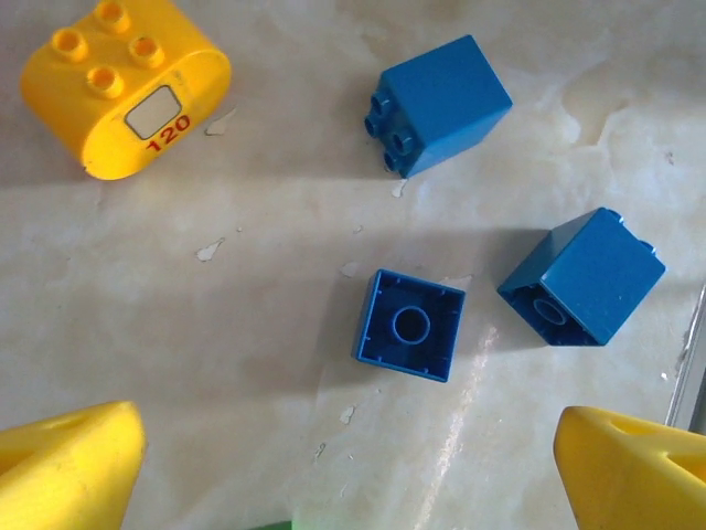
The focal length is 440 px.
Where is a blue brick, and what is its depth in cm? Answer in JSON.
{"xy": [589, 273], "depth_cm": 14.7}
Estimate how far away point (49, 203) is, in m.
0.16
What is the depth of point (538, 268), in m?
0.15
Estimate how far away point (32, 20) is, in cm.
17.5
